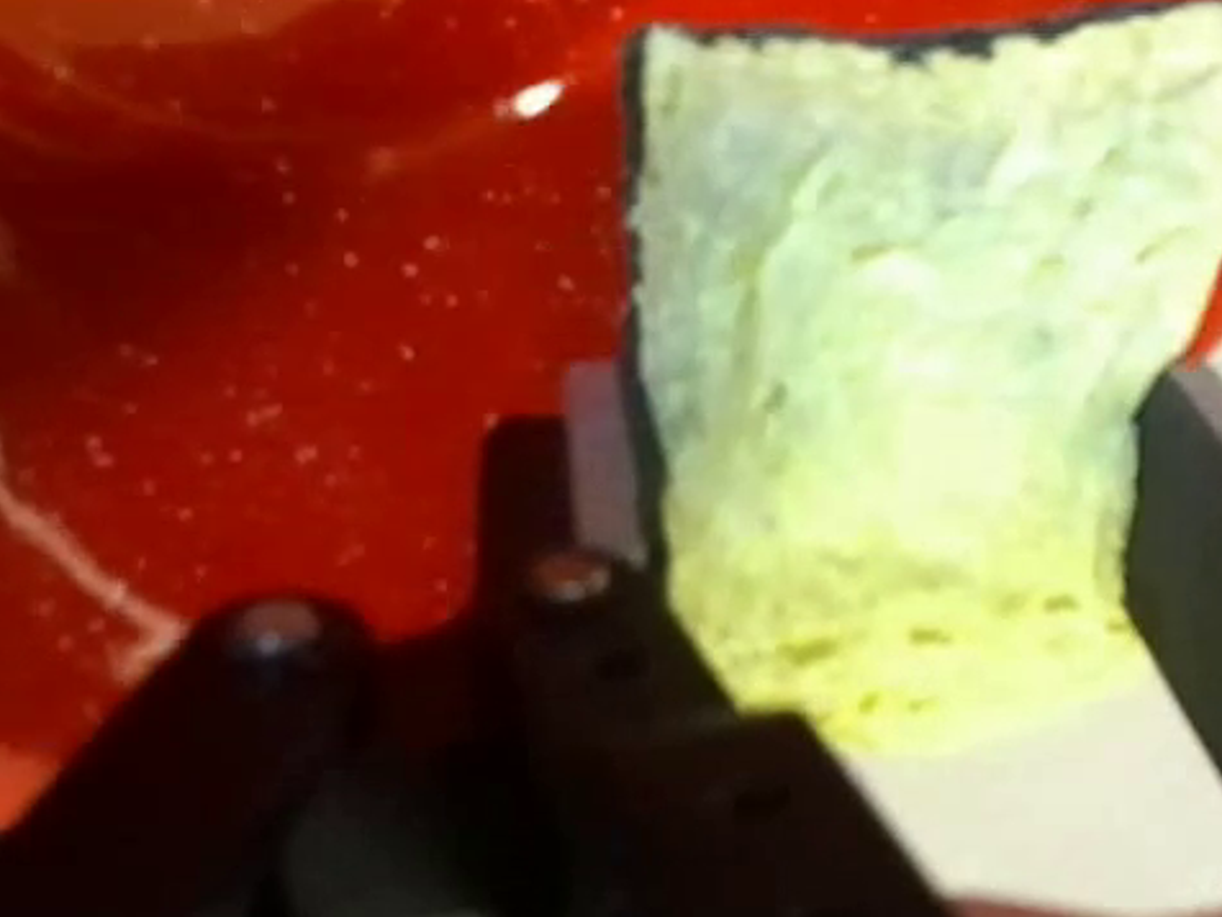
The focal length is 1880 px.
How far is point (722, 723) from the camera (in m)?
0.104
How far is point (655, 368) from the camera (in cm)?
15.7
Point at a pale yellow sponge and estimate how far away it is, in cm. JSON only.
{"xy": [933, 214], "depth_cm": 15.4}
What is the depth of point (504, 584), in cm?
12.8
